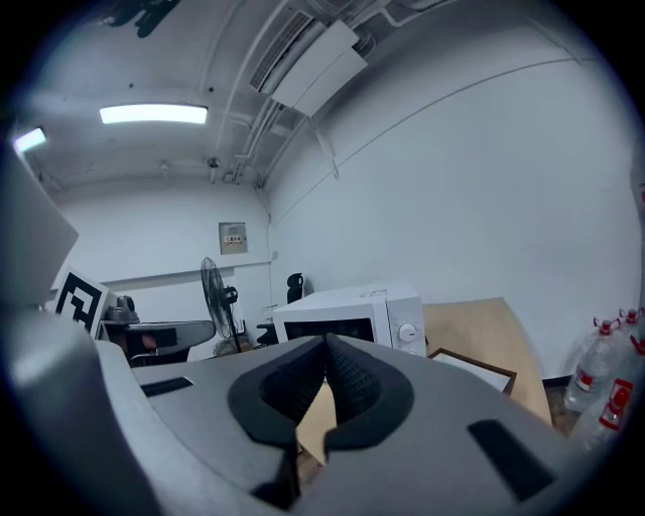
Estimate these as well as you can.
In this picture, how far from the camera is the point at (275,205), in metres?
Answer:
2.72
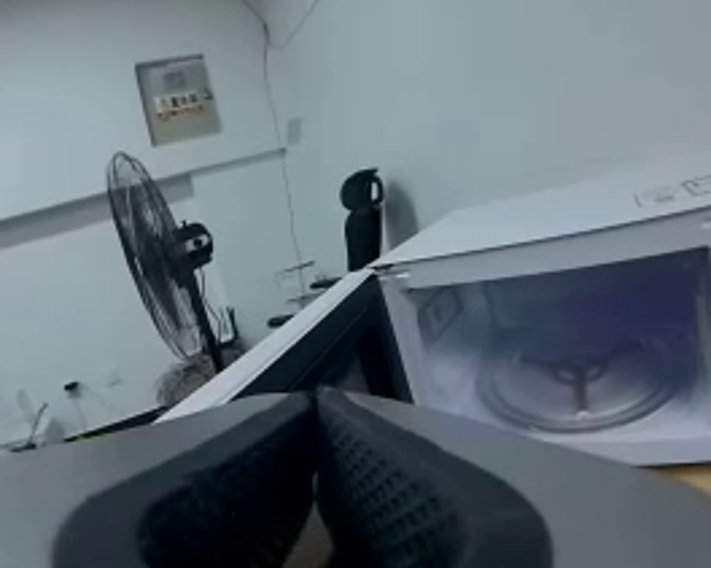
In this picture, how far from the camera is the point at (211,4), in metres?
Answer:
2.33
